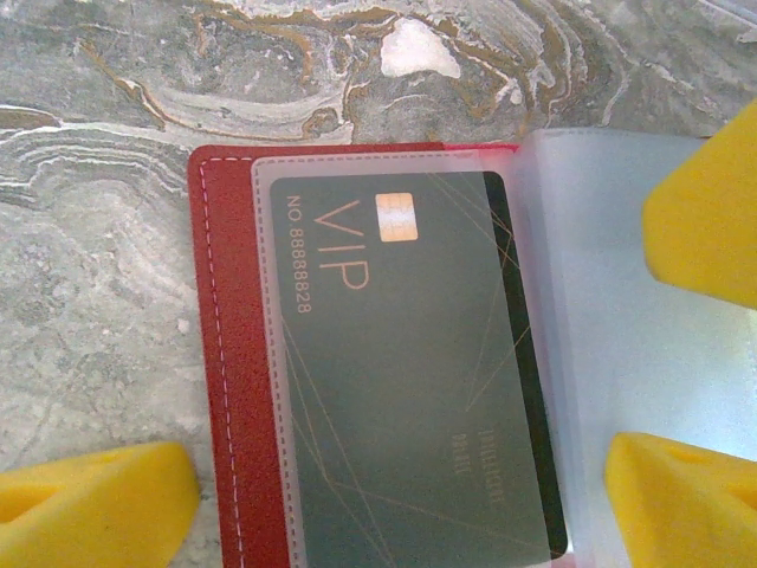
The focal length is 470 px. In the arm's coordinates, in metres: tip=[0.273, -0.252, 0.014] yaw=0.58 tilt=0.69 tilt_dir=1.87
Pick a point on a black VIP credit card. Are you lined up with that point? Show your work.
Black VIP credit card: at (424, 452)
Where the gripper would land if lowered straight down: (390, 459)
Gap right in the image: about 0.006 m
Gap up in the image: about 0.001 m
Image right, in the arm's axes = (cos(yaw), sin(yaw)) = (cos(0.58), sin(0.58)) = (0.836, 0.548)
Image up, in the arm's axes = (-sin(yaw), cos(yaw)) = (-0.548, 0.836)
Move = gap right * image right + gap up * image up = 0.006 * (0.836, 0.548) + 0.001 * (-0.548, 0.836) = (0.004, 0.004) m
Goal = tip + move = (0.273, -0.252) + (0.004, 0.004) = (0.277, -0.248) m
Distance to move = sqrt(0.004^2 + 0.004^2) = 0.006 m
Lined up (within 0.02 m)? 0.006 < 0.02, so yes
